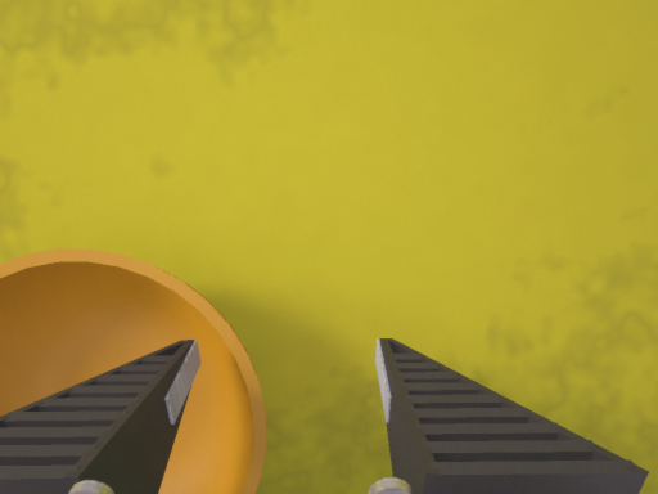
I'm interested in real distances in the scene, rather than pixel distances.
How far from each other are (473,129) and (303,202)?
0.173 ft

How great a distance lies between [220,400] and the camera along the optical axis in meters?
0.110

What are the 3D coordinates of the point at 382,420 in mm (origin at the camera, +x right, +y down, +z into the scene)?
(16, 53, 116)

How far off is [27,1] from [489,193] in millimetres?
141

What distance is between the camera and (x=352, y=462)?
11.7 centimetres

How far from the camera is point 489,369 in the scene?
0.114 meters

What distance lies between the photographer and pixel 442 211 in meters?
0.110

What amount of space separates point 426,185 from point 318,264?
0.039 m

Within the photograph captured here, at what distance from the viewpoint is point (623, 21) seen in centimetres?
10.6

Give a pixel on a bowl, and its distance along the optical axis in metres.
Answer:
[121, 323], 0.110 metres

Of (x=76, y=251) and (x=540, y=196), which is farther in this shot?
(x=540, y=196)

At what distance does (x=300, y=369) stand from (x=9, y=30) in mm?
128

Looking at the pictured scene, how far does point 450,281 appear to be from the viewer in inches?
4.41

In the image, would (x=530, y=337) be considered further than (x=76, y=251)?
Yes

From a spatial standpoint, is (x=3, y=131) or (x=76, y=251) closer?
(x=76, y=251)

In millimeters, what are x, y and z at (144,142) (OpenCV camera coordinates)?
(-53, -30, 110)

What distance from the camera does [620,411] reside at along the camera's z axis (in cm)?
11.5

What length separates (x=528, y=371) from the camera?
0.375 feet
